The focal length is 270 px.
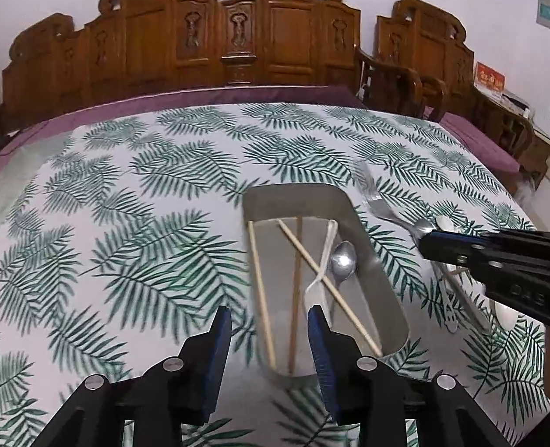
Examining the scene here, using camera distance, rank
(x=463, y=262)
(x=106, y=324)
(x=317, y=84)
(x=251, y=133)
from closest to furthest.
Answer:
(x=463, y=262) < (x=106, y=324) < (x=251, y=133) < (x=317, y=84)

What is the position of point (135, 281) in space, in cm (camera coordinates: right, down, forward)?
(-15.6, 6.2, 26.6)

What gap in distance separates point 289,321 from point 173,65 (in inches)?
51.33

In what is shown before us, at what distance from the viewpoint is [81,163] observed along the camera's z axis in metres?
0.448

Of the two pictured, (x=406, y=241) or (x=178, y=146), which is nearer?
(x=406, y=241)

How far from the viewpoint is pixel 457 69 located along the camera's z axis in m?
1.156

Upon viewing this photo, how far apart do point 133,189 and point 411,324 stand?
42.6 cm

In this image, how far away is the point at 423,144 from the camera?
580 mm

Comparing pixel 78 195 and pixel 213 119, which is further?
pixel 213 119

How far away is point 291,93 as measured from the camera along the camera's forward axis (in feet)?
3.577

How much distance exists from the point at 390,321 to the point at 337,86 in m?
1.275

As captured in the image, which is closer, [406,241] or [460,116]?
[406,241]

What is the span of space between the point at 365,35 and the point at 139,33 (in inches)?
45.28

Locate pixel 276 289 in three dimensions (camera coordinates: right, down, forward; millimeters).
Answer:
(1, 67, 271)

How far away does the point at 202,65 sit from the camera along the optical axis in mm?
1104

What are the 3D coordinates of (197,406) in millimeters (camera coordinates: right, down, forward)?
(-23, 54, 65)

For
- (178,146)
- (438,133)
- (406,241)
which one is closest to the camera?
(406,241)

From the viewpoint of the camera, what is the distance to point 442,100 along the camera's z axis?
750mm

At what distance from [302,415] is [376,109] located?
1125 mm

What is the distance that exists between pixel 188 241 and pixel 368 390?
28.0 centimetres

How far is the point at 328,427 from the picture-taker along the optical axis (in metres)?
0.174

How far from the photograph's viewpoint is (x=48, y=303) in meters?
0.230

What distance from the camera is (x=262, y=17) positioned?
1.017 m
